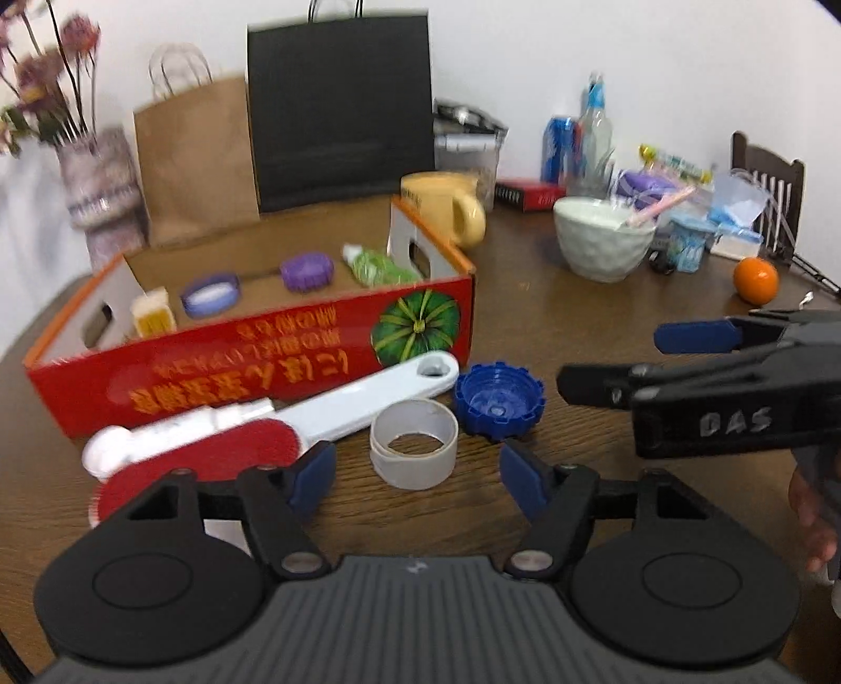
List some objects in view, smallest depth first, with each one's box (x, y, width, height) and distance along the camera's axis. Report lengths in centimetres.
1. red and white brush: [89, 419, 212, 107], 17.4 cm
2. red cardboard box: [24, 198, 451, 239], 18.3 cm
3. white plastic handle: [274, 351, 185, 94], 21.2 cm
4. white plastic ring: [370, 399, 89, 91], 21.6 cm
5. blue plastic cap: [455, 361, 91, 80], 22.6 cm
6. green tube: [343, 244, 79, 43], 34.8 cm
7. white bowl: [553, 197, 102, 86], 35.3 cm
8. purple tape roll: [180, 273, 61, 46], 36.1 cm
9. yellow mug: [401, 172, 85, 76], 42.6 cm
10. black paper bag: [248, 15, 187, 198], 44.8 cm
11. red cardboard box: [495, 179, 72, 34], 58.1 cm

